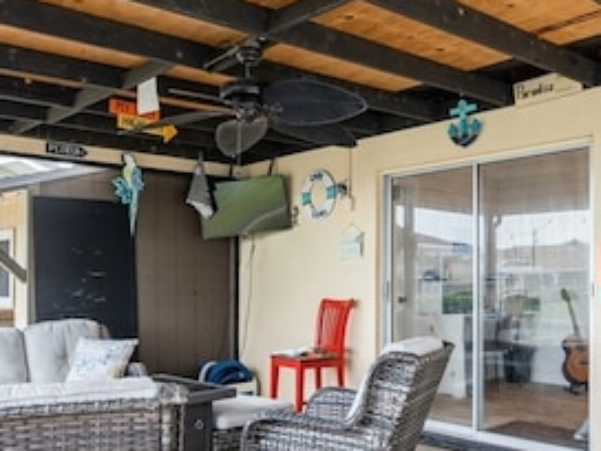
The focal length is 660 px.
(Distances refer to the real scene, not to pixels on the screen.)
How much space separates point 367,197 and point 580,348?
203 centimetres

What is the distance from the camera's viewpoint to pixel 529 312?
460cm

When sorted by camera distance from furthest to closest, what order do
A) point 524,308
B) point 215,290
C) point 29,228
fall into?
point 215,290, point 29,228, point 524,308

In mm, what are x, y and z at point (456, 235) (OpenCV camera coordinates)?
(1192, 85, 4980)

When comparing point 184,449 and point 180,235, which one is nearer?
point 184,449

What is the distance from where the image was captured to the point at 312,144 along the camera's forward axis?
598cm

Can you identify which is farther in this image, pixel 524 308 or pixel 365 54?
pixel 524 308

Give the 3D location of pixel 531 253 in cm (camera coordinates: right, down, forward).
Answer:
(162, 20, 453)

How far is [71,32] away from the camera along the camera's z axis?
3271mm

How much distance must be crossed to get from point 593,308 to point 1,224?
451cm

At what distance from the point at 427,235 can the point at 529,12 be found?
2.28 meters

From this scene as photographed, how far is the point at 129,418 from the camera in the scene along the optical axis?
2.04m

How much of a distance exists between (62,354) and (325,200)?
2502 mm

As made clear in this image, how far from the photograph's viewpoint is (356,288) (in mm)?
5492

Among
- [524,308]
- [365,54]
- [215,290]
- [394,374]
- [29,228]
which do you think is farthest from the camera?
[215,290]

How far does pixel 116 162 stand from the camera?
19.8 ft

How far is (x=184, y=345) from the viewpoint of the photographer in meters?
6.34

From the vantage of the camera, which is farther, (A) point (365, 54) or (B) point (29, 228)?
(B) point (29, 228)

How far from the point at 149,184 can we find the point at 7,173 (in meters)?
1.19

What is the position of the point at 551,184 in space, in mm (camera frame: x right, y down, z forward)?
(1709, -269, 4439)

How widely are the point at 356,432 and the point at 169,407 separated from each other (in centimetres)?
109

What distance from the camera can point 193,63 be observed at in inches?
147

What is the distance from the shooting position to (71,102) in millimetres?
4623
